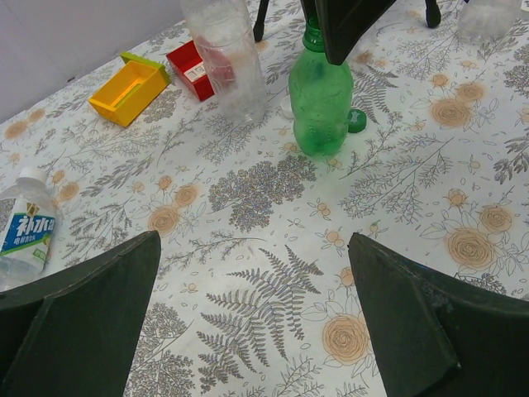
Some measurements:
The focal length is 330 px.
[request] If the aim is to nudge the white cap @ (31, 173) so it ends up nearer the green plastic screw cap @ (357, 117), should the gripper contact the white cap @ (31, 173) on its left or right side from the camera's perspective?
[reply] left
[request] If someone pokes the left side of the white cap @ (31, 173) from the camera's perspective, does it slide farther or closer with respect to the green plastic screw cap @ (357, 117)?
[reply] closer
